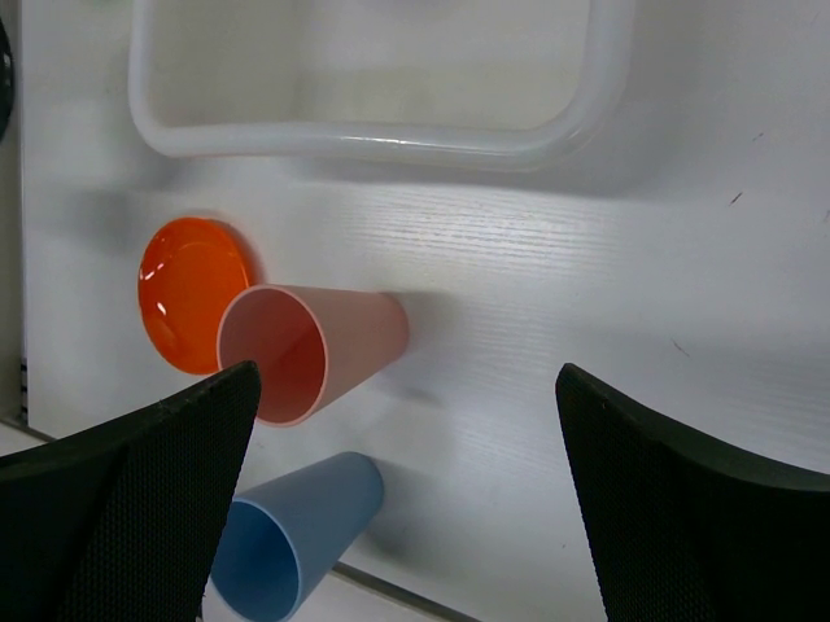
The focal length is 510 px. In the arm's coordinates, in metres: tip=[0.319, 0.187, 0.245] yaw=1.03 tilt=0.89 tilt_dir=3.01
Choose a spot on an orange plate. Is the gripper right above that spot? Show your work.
Orange plate: at (195, 271)
Going straight down, the gripper lands at: (566, 314)
Gap right in the picture ≈ -0.351 m
Gap up in the picture ≈ 0.029 m
Picture right, in the arm's axes = (cos(yaw), sin(yaw)) = (cos(1.03), sin(1.03)) = (0.515, 0.857)
Picture up, in the arm's axes = (-sin(yaw), cos(yaw)) = (-0.857, 0.515)
Move = gap right * picture right + gap up * picture up = -0.351 * (0.515, 0.857) + 0.029 * (-0.857, 0.515) = (-0.206, -0.286) m
Goal = tip + move = (0.319, 0.187) + (-0.206, -0.286) = (0.113, -0.099) m
Length of the move = sqrt((-0.206)^2 + (-0.286)^2) = 0.352 m
Lined up (within 0.02 m)? 0.352 >= 0.02, so no
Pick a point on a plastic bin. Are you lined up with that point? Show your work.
Plastic bin: at (457, 83)
Going straight down, the gripper lands at: (566, 314)
Gap right in the picture ≈ -0.080 m
Gap up in the picture ≈ 0.166 m
Picture right, in the arm's axes = (cos(yaw), sin(yaw)) = (cos(1.03), sin(1.03)) = (0.515, 0.857)
Picture up, in the arm's axes = (-sin(yaw), cos(yaw)) = (-0.857, 0.515)
Move = gap right * picture right + gap up * picture up = -0.080 * (0.515, 0.857) + 0.166 * (-0.857, 0.515) = (-0.183, 0.017) m
Goal = tip + move = (0.319, 0.187) + (-0.183, 0.017) = (0.136, 0.204) m
Length of the move = sqrt((-0.183)^2 + 0.017^2) = 0.184 m
Lined up (within 0.02 m)? 0.184 >= 0.02, so no
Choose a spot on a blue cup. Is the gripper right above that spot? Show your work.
Blue cup: at (289, 528)
Going straight down, the gripper lands at: (566, 314)
Gap right in the picture ≈ -0.142 m
Gap up in the picture ≈ -0.131 m
Picture right, in the arm's axes = (cos(yaw), sin(yaw)) = (cos(1.03), sin(1.03)) = (0.515, 0.857)
Picture up, in the arm's axes = (-sin(yaw), cos(yaw)) = (-0.857, 0.515)
Move = gap right * picture right + gap up * picture up = -0.142 * (0.515, 0.857) + (-0.131) * (-0.857, 0.515) = (0.039, -0.189) m
Goal = tip + move = (0.319, 0.187) + (0.039, -0.189) = (0.358, -0.002) m
Length of the move = sqrt(0.039^2 + (-0.189)^2) = 0.193 m
Lined up (within 0.02 m)? 0.193 >= 0.02, so no
